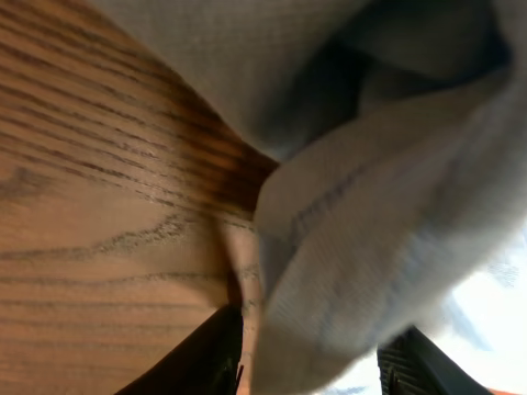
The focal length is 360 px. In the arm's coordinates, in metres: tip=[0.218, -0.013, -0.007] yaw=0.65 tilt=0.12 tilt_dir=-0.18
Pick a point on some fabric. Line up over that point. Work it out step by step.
Fabric: pixel (425, 104)
Where the gripper would land: (307, 312)
Error right in the picture ≈ 0.020 m
Error up in the picture ≈ 0.060 m
Picture right, in the arm's axes = (cos(yaw), sin(yaw)) = (cos(0.65), sin(0.65)) = (0.796, 0.605)
Picture up, in the arm's axes = (-sin(yaw), cos(yaw)) = (-0.605, 0.796)
Move = error right × picture right + error up × picture up = 0.020 × (0.796, 0.605) + 0.060 × (-0.605, 0.796) = (-0.020, 0.060) m
New position = tip + move = (0.218, -0.013) + (-0.020, 0.060) = (0.198, 0.047) m
Length of the move = √((-0.020)² + 0.060²) = 0.063 m
Lined up already (within 0.02 m)? 0.063 ≥ 0.02, so no
